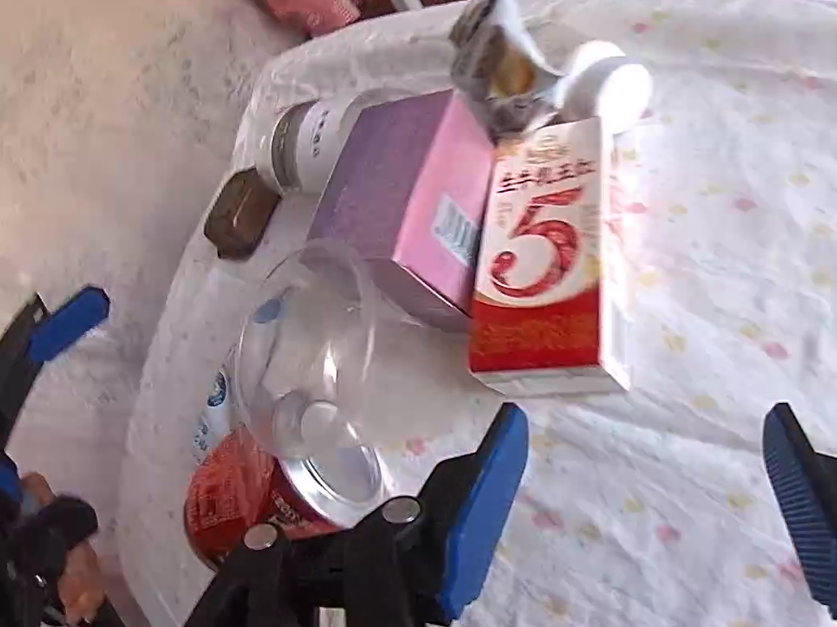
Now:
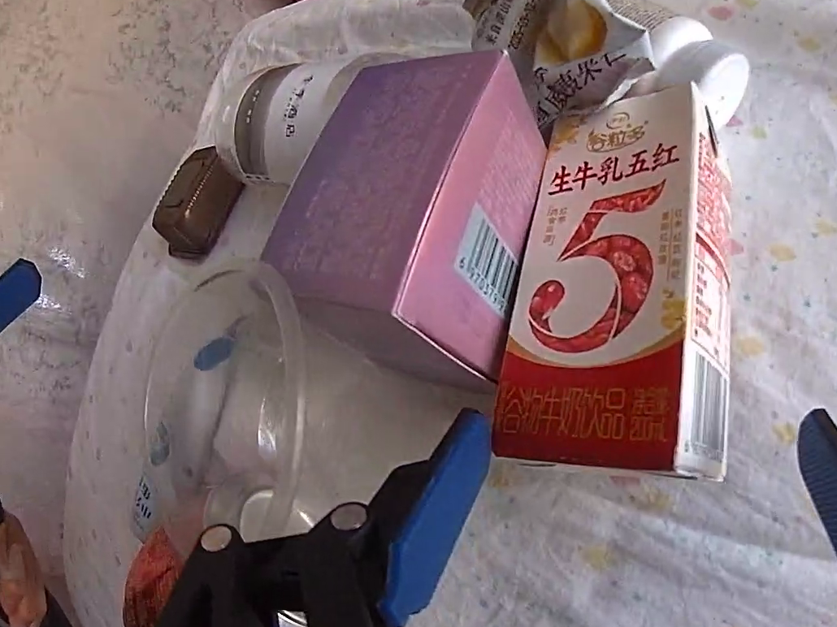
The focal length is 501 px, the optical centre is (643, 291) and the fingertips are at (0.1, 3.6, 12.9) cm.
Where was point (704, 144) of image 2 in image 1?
[610, 160]
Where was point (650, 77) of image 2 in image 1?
[566, 108]
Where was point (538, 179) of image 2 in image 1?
[489, 178]
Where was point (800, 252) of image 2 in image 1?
[692, 207]
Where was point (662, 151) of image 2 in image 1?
[581, 164]
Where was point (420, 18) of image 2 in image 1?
[412, 53]
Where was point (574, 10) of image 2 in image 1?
[513, 60]
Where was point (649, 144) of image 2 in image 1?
[571, 159]
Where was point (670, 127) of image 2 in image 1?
[586, 147]
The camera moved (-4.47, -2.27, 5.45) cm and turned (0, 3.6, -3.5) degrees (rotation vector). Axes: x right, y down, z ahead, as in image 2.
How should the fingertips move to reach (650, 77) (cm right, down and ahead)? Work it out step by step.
In image 1: (566, 108)
Lens distortion: small
Corrected for the turn = (566, 108) rotated by (0, -3.6, 3.5) degrees = (545, 101)
Parallax in x = 545 − 650 = -105 px
Pixels from centre = 545 − 643 = -98 px
Depth = (focal length × move right − pixels from centre × move ahead) / parallax = (501 × (-4.47) − (-98) × 5.45) / (-105) = (-2239.47 − (-534.1)) / (-105) = -1705.37 / (-105) = 16.2 cm
Right of the camera ≈ 0.2 cm
Down from the camera ≈ -7.4 cm
Offset = (right, down, depth) − fingertips = (0.2, -7.4, 16.2) − (0.1, 3.6, 12.9) = (0.1, -11.0, 3.3) cm
Would closing now pinch that exact spot? no
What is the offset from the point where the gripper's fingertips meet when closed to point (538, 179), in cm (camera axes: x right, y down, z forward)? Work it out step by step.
In image 1: (489, 178)
Lens distortion: too large to triangulate
Estimated depth ≈ 14.1 cm
Right of the camera ≈ -3.1 cm
Down from the camera ≈ -3.2 cm
Offset = (right, down, depth) − fingertips = (-3.1, -3.2, 14.1) − (0.1, 3.6, 12.9) = (-3.2, -6.8, 1.2) cm
Would closing now pinch that exact spot? no
